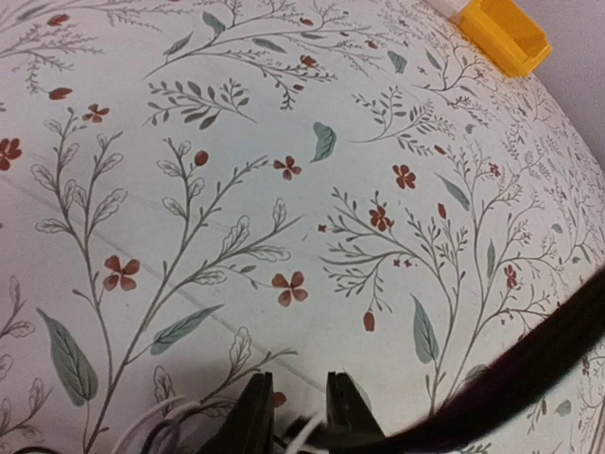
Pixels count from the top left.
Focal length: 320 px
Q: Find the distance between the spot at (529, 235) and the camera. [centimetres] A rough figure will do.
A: 20
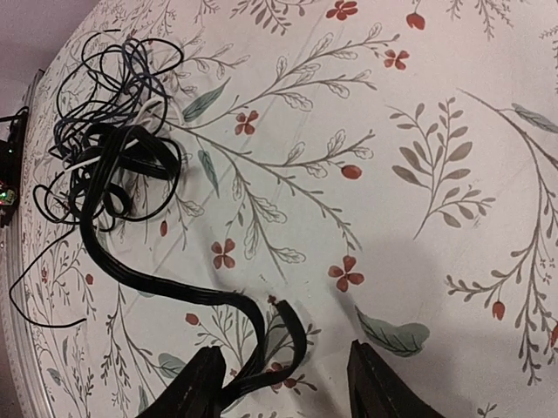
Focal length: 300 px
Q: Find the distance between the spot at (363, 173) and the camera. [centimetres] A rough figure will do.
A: 11
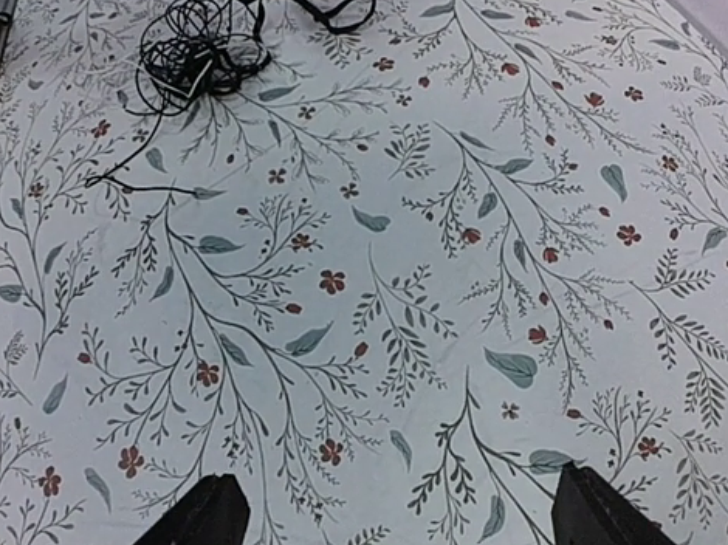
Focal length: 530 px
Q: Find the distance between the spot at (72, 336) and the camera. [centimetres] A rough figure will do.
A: 32
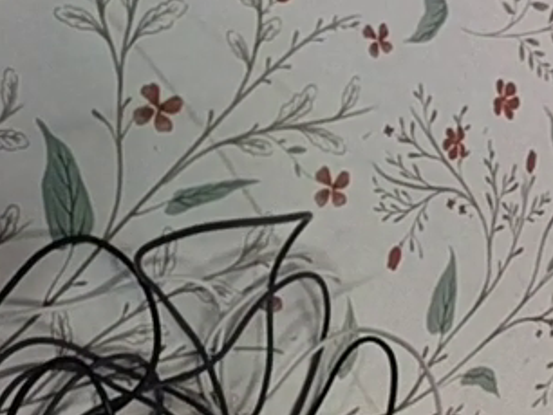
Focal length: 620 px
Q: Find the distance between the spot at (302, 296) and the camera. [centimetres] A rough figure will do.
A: 20
